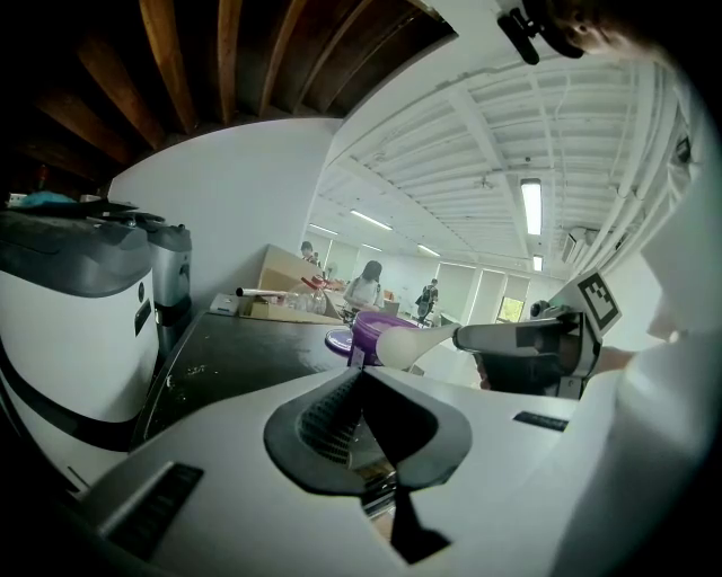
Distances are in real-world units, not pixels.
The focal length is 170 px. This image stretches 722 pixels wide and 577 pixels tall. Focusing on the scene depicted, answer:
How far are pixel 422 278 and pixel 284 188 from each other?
4.333m

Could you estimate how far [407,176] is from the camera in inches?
89.25

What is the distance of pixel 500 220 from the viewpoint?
7.913 feet

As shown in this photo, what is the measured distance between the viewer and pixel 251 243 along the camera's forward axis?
4.063ft

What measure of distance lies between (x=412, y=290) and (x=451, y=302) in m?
1.287

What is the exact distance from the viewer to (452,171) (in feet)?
5.959

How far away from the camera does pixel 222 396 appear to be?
0.213m

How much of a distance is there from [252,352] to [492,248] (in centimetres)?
522.4

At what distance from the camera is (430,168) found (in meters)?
1.920

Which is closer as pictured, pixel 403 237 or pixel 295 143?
pixel 295 143

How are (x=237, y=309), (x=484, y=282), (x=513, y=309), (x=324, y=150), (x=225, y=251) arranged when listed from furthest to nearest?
(x=484, y=282)
(x=513, y=309)
(x=324, y=150)
(x=225, y=251)
(x=237, y=309)

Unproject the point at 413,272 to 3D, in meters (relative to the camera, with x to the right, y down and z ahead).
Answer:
(1.612, -0.409, 4.967)

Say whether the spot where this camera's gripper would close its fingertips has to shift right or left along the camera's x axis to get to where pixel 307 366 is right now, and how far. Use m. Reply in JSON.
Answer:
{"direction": "left", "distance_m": 0.137}

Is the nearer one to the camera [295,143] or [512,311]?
[295,143]

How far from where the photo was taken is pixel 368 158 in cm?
207.4

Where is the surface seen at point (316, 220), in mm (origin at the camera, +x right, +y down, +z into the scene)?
(-1291, -1964, 4834)

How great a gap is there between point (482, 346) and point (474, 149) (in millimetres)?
2193

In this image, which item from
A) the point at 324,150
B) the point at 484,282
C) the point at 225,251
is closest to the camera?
the point at 225,251

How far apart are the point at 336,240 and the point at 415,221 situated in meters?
2.367

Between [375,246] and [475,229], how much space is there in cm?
269.4

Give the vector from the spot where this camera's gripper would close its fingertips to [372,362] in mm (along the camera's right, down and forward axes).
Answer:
(17, 92, 196)

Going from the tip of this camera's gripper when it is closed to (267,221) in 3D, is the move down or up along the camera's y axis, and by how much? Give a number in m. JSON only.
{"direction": "up", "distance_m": 0.591}

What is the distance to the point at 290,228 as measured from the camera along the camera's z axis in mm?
1411

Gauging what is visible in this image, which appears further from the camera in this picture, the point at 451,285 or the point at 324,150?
the point at 451,285

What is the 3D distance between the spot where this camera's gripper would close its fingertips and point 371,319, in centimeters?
33.1

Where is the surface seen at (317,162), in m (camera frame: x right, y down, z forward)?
(-0.393, -1.154, 1.371)

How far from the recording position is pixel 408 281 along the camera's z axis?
4.969 m
